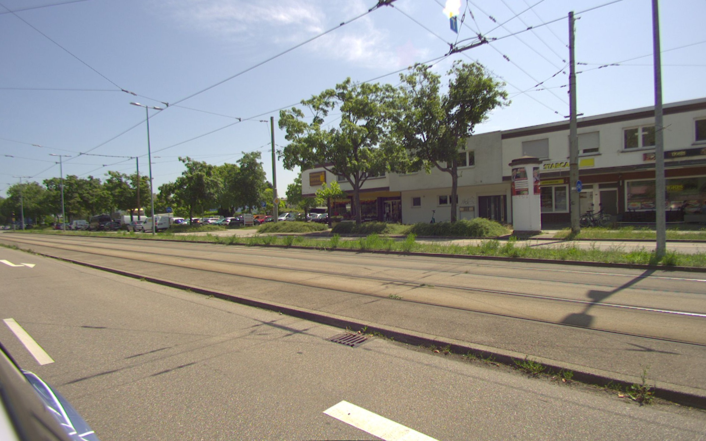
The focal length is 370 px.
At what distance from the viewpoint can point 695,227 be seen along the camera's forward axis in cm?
1886

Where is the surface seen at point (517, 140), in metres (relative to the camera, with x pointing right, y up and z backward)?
(12.21, 5.47, -26.31)

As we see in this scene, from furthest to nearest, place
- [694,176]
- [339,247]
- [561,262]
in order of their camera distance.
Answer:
1. [694,176]
2. [339,247]
3. [561,262]

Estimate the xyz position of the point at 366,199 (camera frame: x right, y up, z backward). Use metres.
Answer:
(1.95, 2.05, -38.06)

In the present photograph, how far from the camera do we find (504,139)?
26.9 meters

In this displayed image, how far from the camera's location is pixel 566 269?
880cm

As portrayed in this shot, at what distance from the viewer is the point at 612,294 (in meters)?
6.13

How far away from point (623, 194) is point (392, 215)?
17.7m

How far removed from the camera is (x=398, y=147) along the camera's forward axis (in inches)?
1046

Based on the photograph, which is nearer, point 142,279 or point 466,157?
point 142,279

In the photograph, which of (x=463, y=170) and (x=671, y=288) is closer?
(x=671, y=288)

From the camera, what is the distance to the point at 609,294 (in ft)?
20.3

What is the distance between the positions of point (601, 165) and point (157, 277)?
25382mm

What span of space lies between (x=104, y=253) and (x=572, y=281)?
19855 millimetres

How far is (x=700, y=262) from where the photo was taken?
7.79 meters

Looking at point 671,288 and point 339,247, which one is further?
point 339,247

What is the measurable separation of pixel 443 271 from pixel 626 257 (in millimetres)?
4421

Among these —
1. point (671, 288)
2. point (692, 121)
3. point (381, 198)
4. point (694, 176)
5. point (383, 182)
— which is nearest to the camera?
point (671, 288)

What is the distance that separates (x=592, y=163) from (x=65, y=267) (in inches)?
1113

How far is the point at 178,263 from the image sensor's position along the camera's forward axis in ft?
42.5

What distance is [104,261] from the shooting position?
14530 mm

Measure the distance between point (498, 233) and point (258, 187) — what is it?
1328 inches

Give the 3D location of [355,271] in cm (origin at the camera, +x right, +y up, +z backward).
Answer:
(21, -132, -959)
